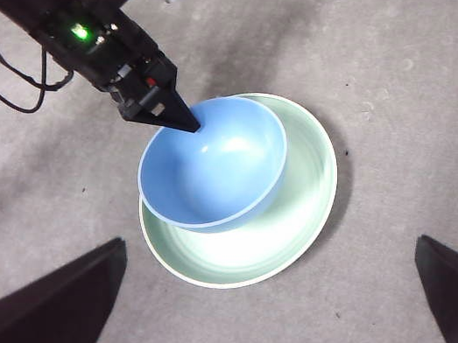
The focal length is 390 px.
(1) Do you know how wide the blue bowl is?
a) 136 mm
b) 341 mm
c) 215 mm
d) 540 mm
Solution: a
